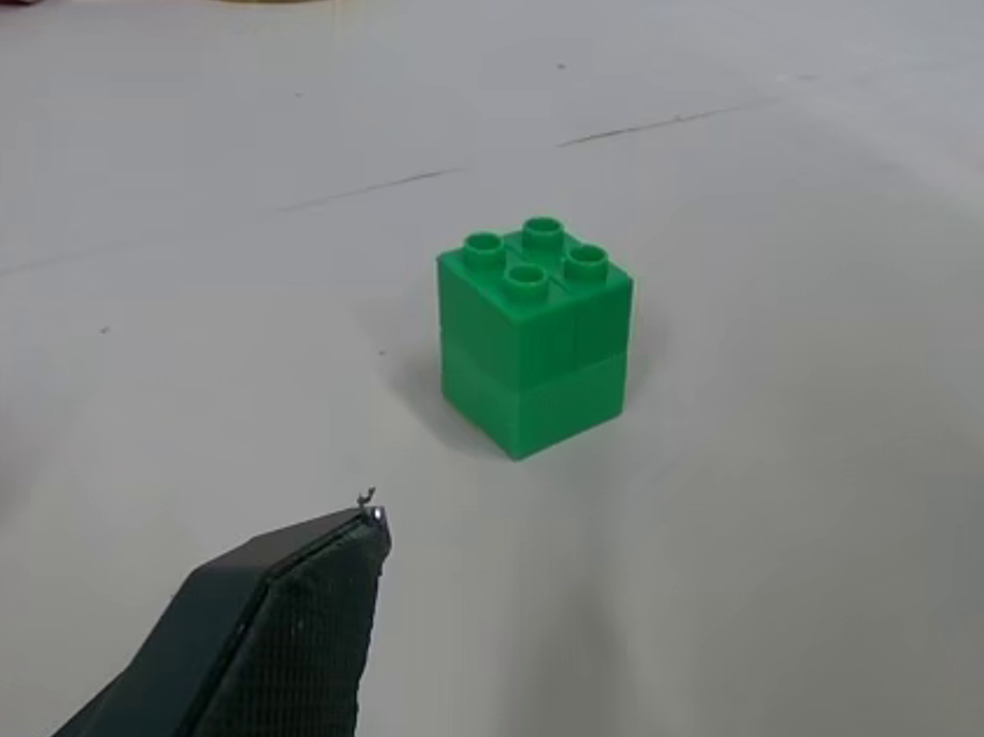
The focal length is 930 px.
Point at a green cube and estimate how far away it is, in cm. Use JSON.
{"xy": [537, 346], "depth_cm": 18.6}
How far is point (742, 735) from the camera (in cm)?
15.7
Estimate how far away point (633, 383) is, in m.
0.23
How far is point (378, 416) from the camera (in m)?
0.21
